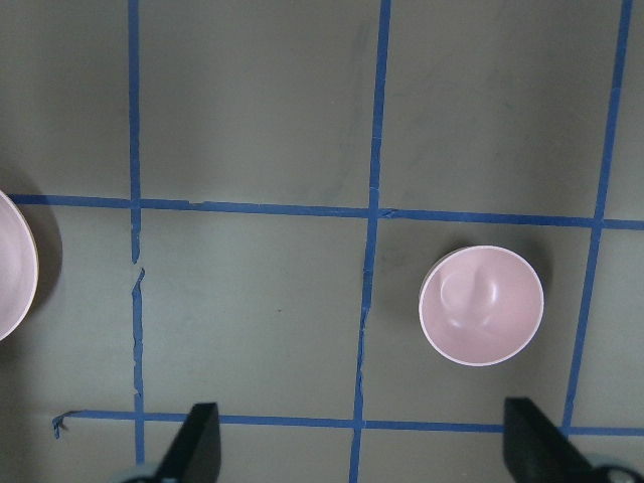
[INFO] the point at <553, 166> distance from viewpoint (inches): 19
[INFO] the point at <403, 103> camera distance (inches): 18
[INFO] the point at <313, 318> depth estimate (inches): 20
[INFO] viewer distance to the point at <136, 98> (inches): 18
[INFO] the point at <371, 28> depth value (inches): 18
